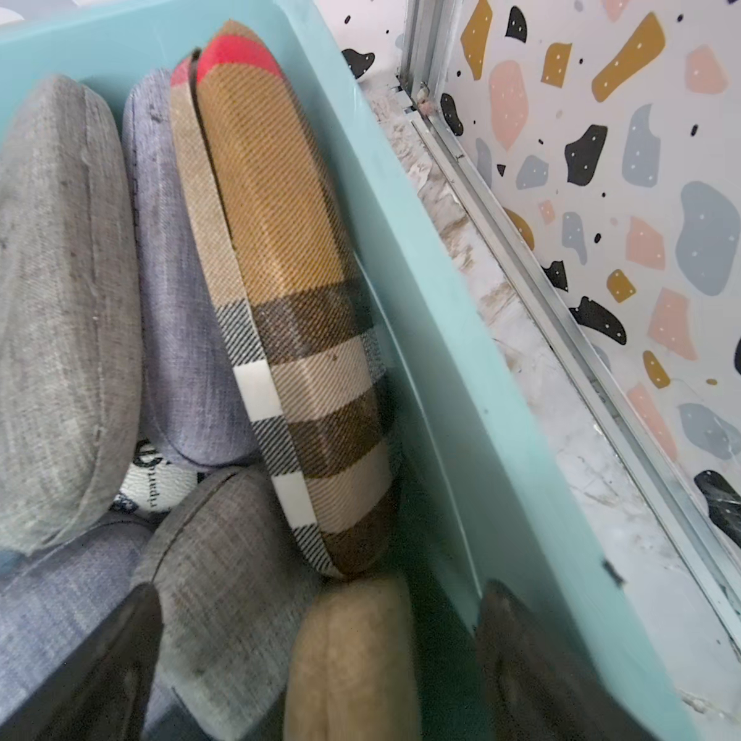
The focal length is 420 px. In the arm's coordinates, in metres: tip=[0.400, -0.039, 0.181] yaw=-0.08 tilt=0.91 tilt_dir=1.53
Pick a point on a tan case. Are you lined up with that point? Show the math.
Tan case: at (352, 655)
Where the gripper would land if it went straight down: (325, 601)
Offset right in the image ≈ 0.007 m
Offset up in the image ≈ -0.011 m
Image right, in the arm's axes = (cos(yaw), sin(yaw)) = (cos(-0.08), sin(-0.08)) = (0.997, -0.080)
Image up, in the arm's axes = (-sin(yaw), cos(yaw)) = (0.080, 0.997)
Move = offset right · image right + offset up · image up = 0.007 · (0.997, -0.080) + (-0.011) · (0.080, 0.997) = (0.006, -0.012) m
Target = tip + move = (0.400, -0.039) + (0.006, -0.012) = (0.406, -0.051) m
Distance to move = √(0.006² + (-0.012)²) = 0.013 m
Lined up (within 0.02 m)? 0.013 < 0.02, so yes
